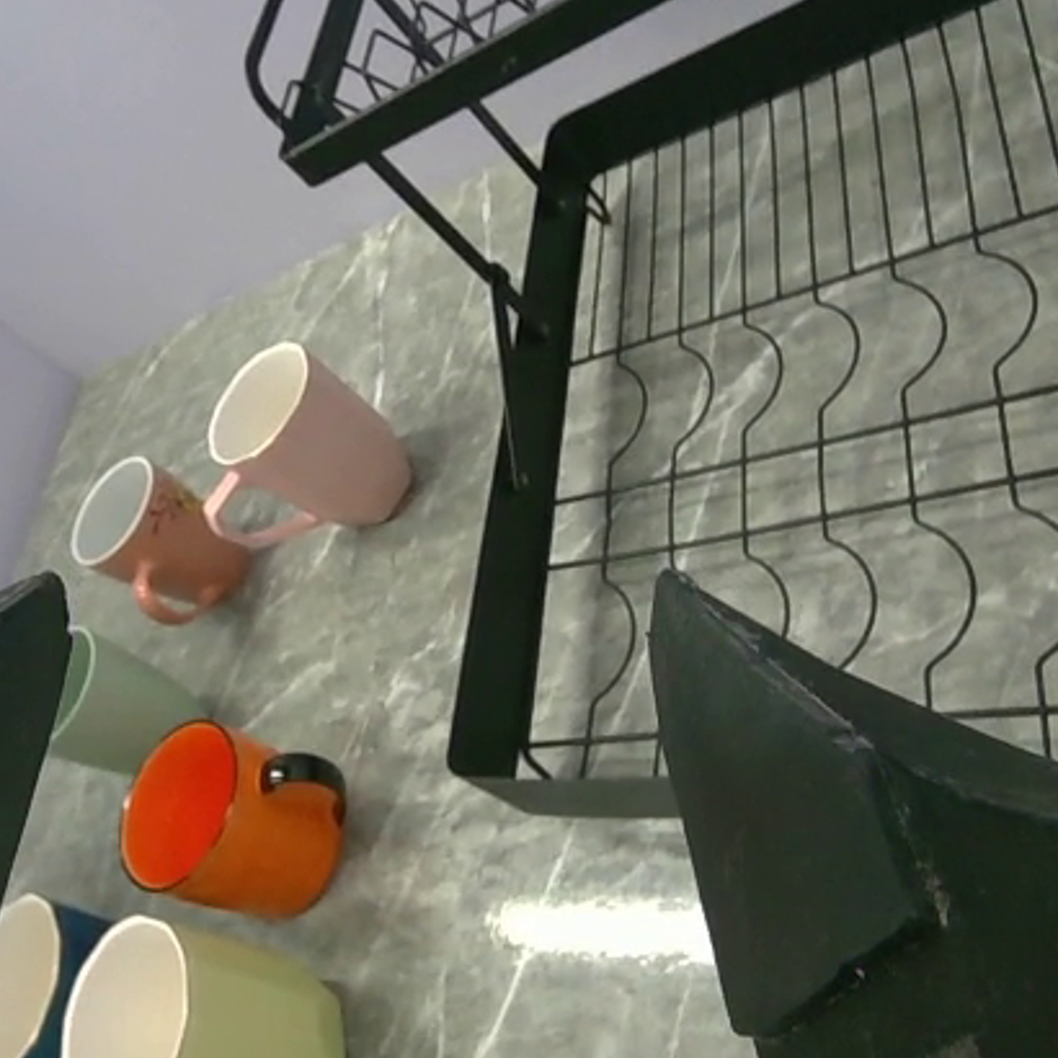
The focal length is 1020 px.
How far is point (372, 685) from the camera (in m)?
0.586
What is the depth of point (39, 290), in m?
1.003
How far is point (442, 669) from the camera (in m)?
0.556
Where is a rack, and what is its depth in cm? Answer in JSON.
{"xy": [808, 378], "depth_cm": 48.9}
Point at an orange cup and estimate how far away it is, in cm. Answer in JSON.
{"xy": [228, 824], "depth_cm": 48.2}
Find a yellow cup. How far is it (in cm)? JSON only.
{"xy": [202, 1025], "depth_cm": 40.7}
